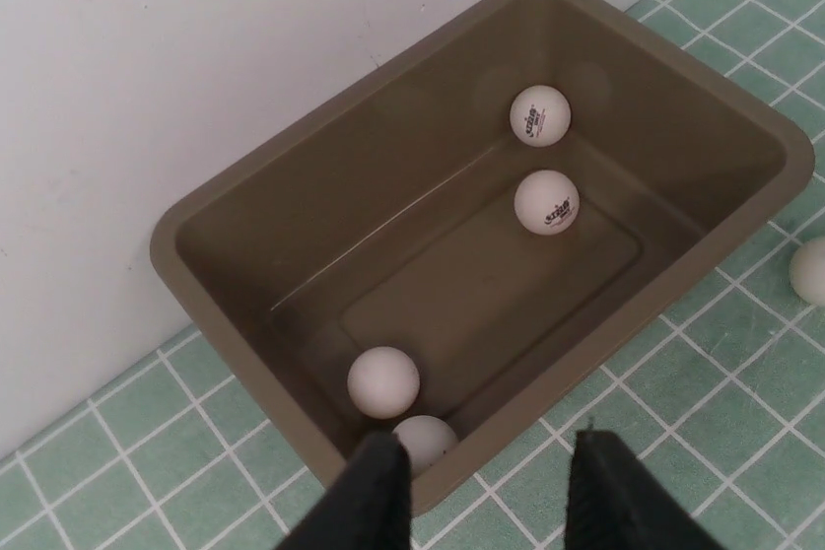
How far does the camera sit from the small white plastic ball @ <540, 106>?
The small white plastic ball @ <540, 106> sits about 578 mm away.
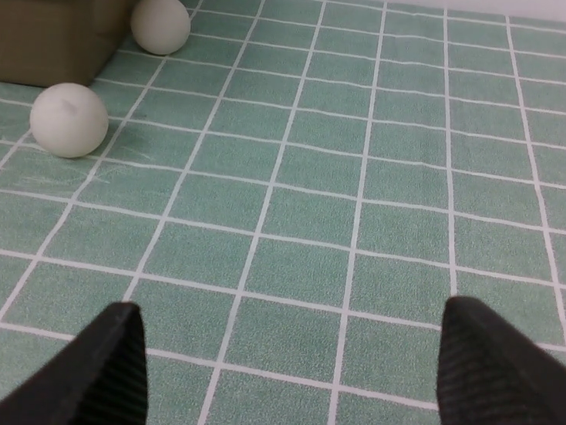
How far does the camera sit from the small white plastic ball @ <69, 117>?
The small white plastic ball @ <69, 117> sits about 356 mm away.
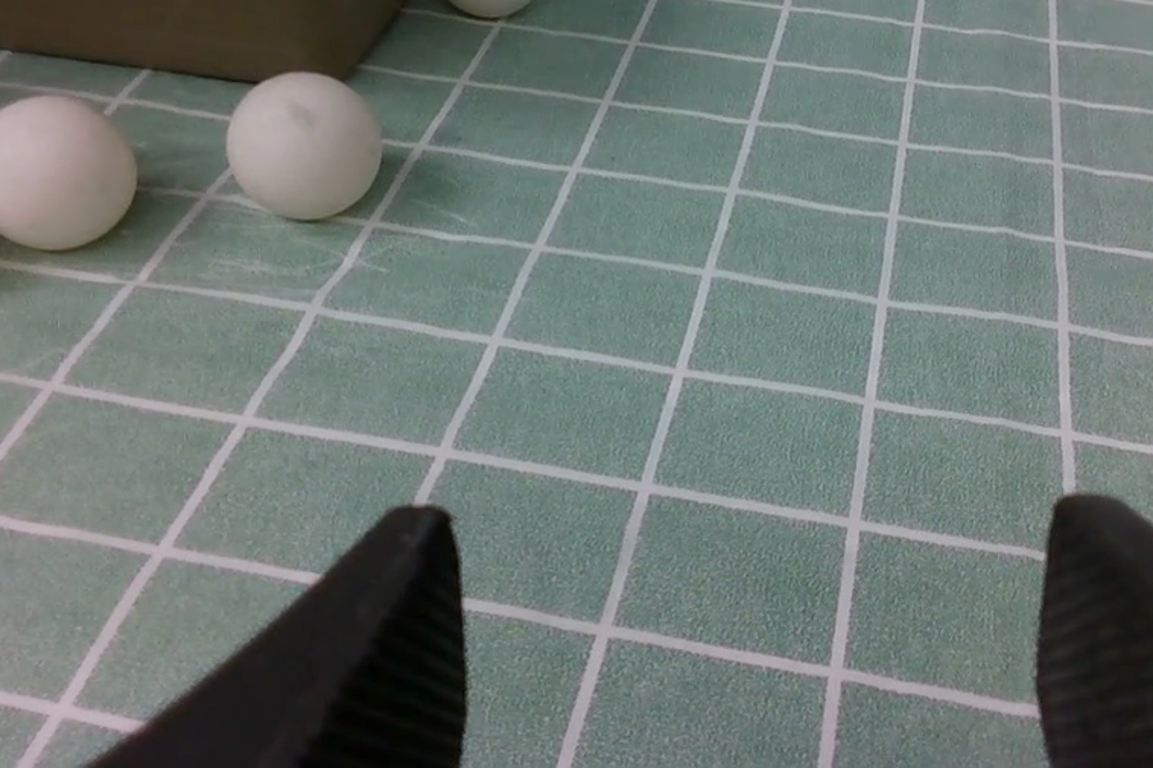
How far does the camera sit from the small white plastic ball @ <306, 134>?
The small white plastic ball @ <306, 134> sits about 355 mm away.
